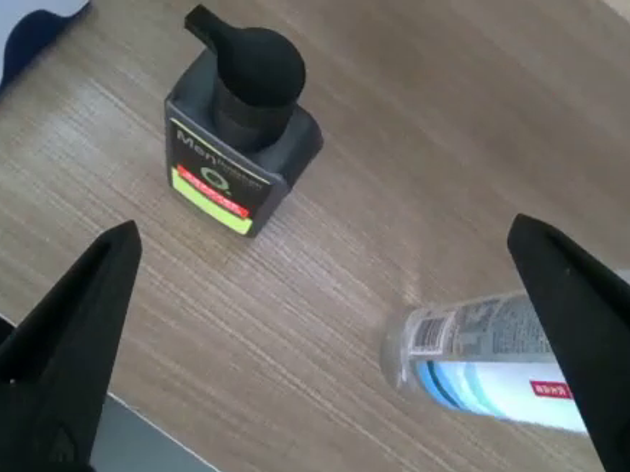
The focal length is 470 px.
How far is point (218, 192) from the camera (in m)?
0.239
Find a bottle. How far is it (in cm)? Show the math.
Position in the image: (244, 137)
Endpoints: (166, 106), (322, 145)
Size in pixels = sqrt((322 - 166)^2 + (145 - 106)^2) = 161 px
Physical size: about 6.9 cm
Distance from the camera = focal length * physical size / size in pixels = 470 * 6.9 / 161 = 20.1 cm
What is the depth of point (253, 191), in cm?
21.6
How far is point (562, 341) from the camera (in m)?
0.099
